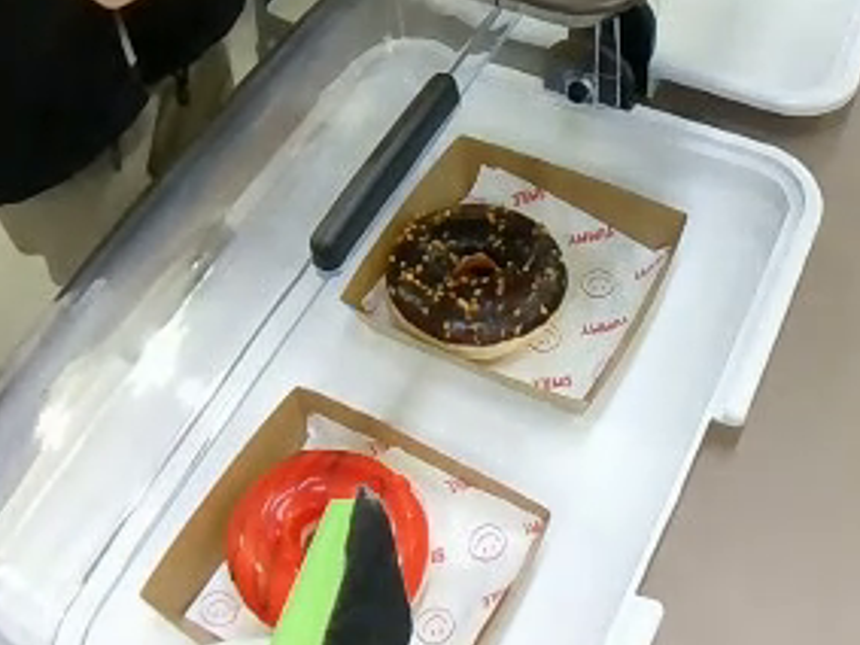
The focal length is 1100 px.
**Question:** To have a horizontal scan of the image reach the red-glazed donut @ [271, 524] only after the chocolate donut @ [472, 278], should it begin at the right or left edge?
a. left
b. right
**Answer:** b

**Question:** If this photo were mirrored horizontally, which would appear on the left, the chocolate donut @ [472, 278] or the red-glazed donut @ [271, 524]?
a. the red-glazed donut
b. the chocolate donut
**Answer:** b

